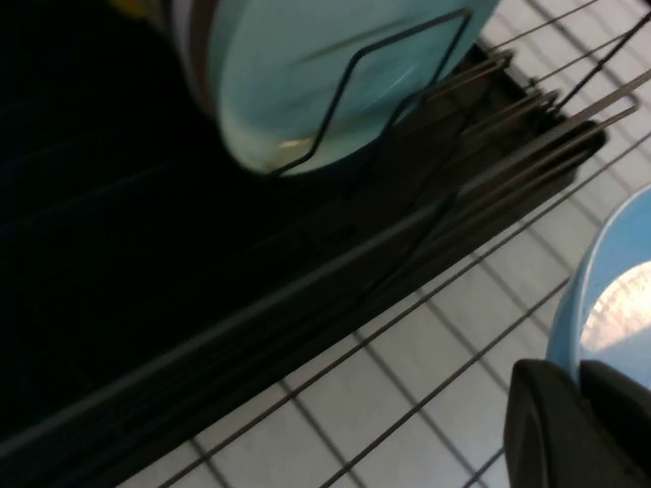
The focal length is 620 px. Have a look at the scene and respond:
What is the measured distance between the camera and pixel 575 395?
97 millimetres

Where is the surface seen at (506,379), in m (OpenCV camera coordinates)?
(0.113, 0.083, 0.395)

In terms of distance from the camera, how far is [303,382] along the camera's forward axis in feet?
1.155

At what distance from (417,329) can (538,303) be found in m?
0.101

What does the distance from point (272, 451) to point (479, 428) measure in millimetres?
128

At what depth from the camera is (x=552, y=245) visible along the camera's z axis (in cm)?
47.7

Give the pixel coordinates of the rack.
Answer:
[306, 295]

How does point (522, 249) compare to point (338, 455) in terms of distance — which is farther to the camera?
point (522, 249)

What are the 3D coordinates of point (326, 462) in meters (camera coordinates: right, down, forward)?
(-0.001, 0.113, 0.332)

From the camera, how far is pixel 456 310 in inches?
16.29

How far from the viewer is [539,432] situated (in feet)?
0.313

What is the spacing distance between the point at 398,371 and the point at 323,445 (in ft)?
0.221

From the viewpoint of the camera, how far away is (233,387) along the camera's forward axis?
0.322m

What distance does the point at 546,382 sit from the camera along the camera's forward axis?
103 mm

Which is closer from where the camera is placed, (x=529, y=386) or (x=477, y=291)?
(x=529, y=386)

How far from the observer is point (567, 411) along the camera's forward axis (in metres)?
0.093

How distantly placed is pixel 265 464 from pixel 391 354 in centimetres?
10.3
